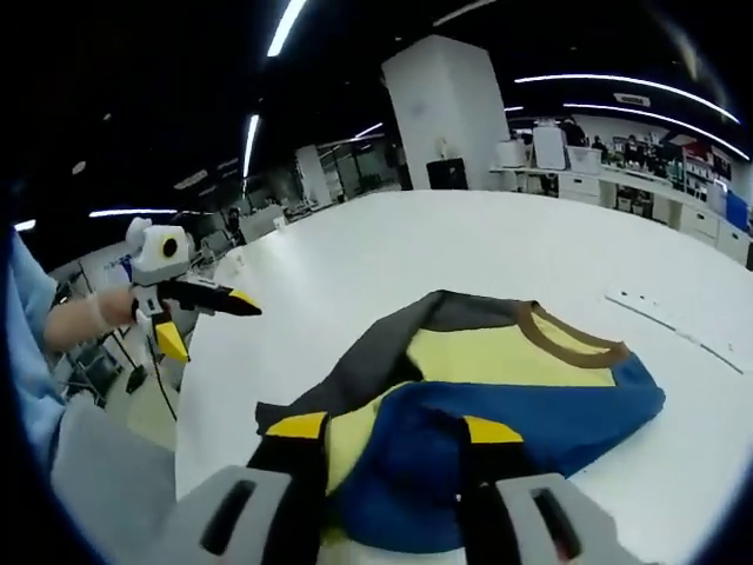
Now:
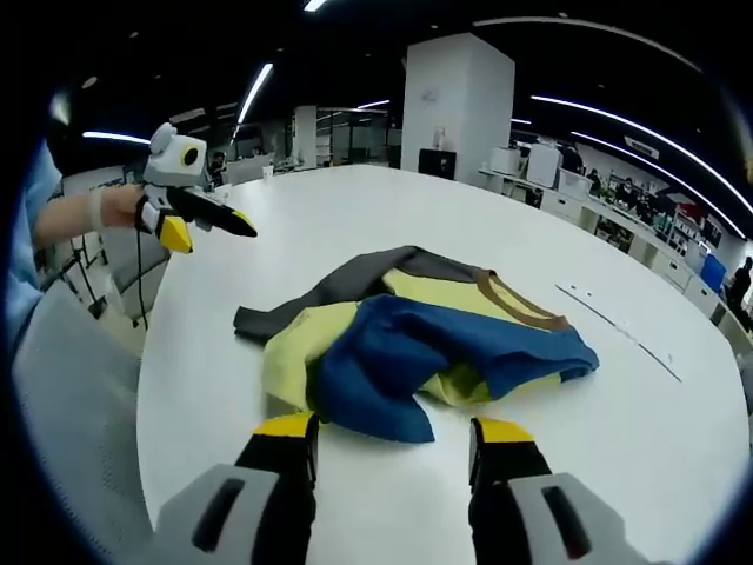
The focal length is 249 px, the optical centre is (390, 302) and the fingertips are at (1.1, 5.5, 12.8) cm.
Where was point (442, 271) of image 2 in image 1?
[476, 316]
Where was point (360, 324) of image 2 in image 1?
[382, 435]
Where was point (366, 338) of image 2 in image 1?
[392, 451]
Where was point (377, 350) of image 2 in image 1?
[407, 462]
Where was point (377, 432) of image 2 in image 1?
[414, 550]
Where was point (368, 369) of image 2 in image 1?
[398, 486]
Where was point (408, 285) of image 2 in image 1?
[438, 349]
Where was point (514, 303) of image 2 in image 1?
[565, 339]
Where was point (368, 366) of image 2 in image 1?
[398, 484]
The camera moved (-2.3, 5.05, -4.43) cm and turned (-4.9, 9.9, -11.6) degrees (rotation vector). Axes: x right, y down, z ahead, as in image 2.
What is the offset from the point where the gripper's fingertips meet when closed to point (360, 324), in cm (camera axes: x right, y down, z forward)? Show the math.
In image 1: (382, 435)
Lens distortion: too large to triangulate
Depth by eye ~ 18.9 cm
Right of the camera = (x - centre x) * depth / focal length = (360 - 390) * 18.9 / 249 = -2.3 cm
Down from the camera = (y - centre y) * depth / focal length = (324 - 302) * 18.9 / 249 = 1.7 cm
From the fingertips = (right, down, depth) - fingertips = (-2.3, 1.7, 18.9) - (1.1, 5.5, 12.8) = (-3.4, -3.8, 6.1) cm
If I closed now, would that point be between the fingertips? no
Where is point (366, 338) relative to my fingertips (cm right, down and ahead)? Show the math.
In image 1: (392, 451)
Lens distortion: too large to triangulate
Depth by eye ~ 18.5 cm
Right of the camera = (x - centre x) * depth / focal length = (366 - 390) * 18.5 / 249 = -1.8 cm
Down from the camera = (y - centre y) * depth / focal length = (338 - 302) * 18.5 / 249 = 2.7 cm
From the fingertips = (right, down, depth) - fingertips = (-1.8, 2.7, 18.5) - (1.1, 5.5, 12.8) = (-2.9, -2.8, 5.7) cm
If I closed now, would that point be between the fingertips? no
